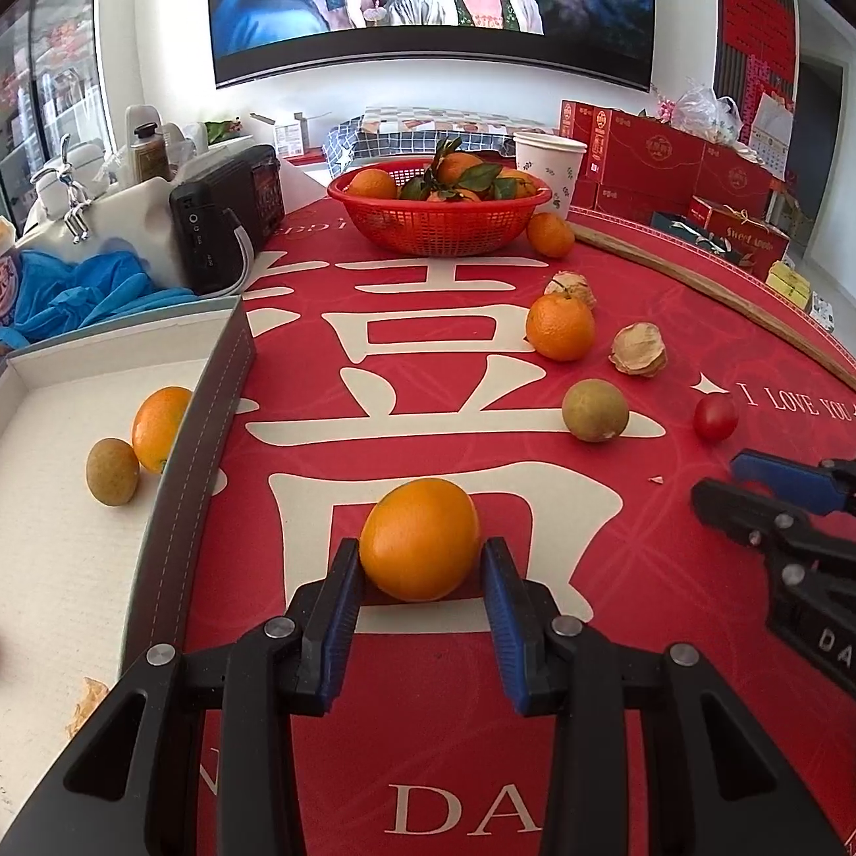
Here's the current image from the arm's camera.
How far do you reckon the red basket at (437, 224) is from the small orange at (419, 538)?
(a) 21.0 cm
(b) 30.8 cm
a
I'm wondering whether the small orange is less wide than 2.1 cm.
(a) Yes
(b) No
b
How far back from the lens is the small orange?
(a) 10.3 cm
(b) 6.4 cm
a
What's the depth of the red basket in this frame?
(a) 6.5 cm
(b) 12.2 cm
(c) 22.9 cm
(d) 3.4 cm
c
